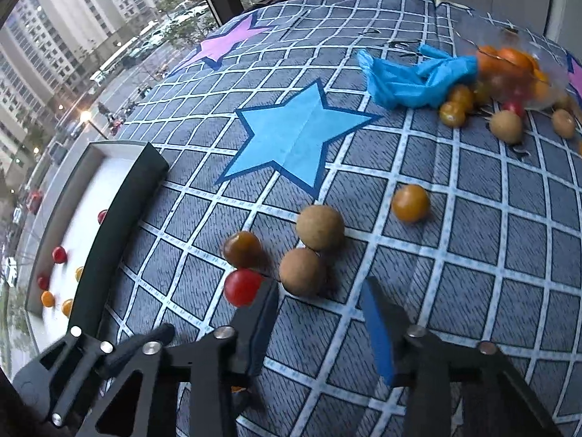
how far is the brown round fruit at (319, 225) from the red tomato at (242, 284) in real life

roughly 5.1 centimetres

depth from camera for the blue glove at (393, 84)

It's 16.1 centimetres away.

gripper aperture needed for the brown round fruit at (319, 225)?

Maybe 2.5 centimetres.

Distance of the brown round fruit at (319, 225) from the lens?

The depth is 12.6 centimetres.

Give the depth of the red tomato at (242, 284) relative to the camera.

I'd say 12.4 centimetres.

